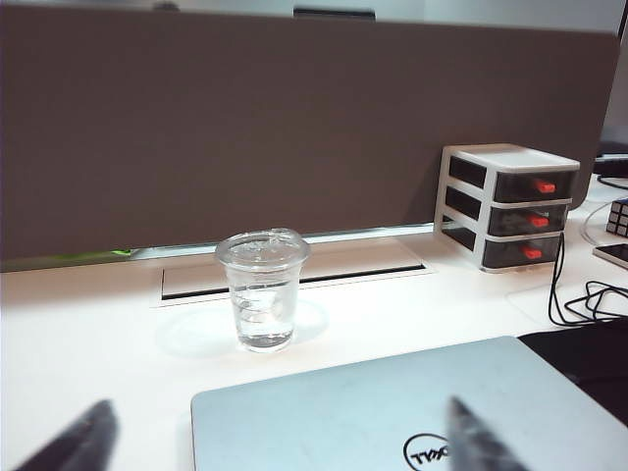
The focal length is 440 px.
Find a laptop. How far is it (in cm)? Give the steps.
Pixel: (392, 412)
Edge pixels: (192, 403), (598, 403)
Size in pixels = 598 - 192 = 406 px
Real size ≈ 33.5 cm
Distance = focal length * real size / size in pixels = 440 * 33.5 / 406 = 36.3 cm
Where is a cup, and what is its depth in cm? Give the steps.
Pixel: (262, 288)
Edge pixels: (258, 231), (286, 343)
Size in pixels = sqrt((286 - 258)^2 + (343 - 231)^2) = 115 px
Real size ≈ 12.2 cm
Distance = focal length * real size / size in pixels = 440 * 12.2 / 115 = 46.7 cm
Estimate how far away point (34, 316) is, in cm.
51.8
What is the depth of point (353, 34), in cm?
61.5
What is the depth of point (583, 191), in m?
0.89
